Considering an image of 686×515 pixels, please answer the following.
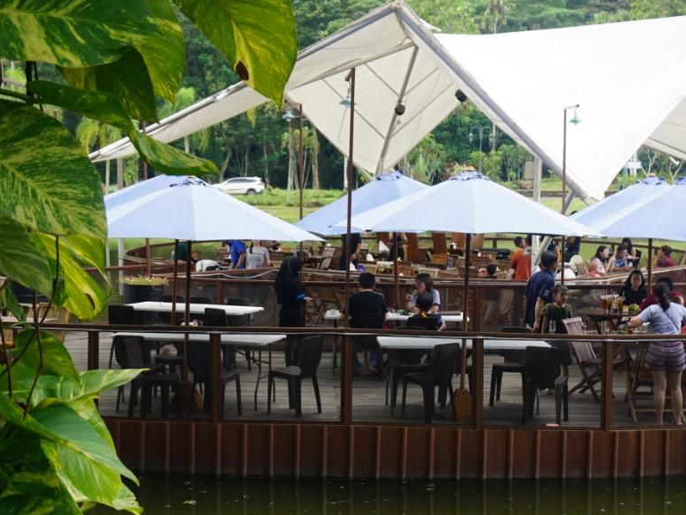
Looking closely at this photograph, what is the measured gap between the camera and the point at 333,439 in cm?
927

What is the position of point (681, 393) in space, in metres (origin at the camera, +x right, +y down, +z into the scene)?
(2.81, 1.13, 9.25)

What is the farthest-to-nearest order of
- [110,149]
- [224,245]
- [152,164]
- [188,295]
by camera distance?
[224,245] → [110,149] → [188,295] → [152,164]

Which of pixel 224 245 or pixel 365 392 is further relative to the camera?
pixel 224 245

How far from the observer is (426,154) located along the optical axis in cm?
6032

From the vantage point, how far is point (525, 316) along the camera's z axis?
39.2 feet

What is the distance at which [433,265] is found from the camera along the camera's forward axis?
1781cm

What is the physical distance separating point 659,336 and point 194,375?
12.4 feet

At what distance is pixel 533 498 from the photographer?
8.97 meters

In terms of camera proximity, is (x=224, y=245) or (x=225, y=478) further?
(x=224, y=245)

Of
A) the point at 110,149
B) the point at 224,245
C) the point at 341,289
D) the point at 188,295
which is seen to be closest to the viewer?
the point at 188,295

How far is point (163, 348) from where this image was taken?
9.15 meters

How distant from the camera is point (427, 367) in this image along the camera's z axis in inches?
364

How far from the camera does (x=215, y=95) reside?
50.5 feet

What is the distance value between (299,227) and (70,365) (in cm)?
1347

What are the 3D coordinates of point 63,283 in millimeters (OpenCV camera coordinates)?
(-354, 33, 1460)

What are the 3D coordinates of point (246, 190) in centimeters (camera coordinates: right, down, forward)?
(-463, -323, 5498)

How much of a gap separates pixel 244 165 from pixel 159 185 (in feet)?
134

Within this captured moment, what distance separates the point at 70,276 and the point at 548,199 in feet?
184

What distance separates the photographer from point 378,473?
9261 mm

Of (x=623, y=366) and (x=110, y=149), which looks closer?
(x=623, y=366)

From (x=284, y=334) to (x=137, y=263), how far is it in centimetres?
908

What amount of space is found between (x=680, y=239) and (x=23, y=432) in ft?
38.0
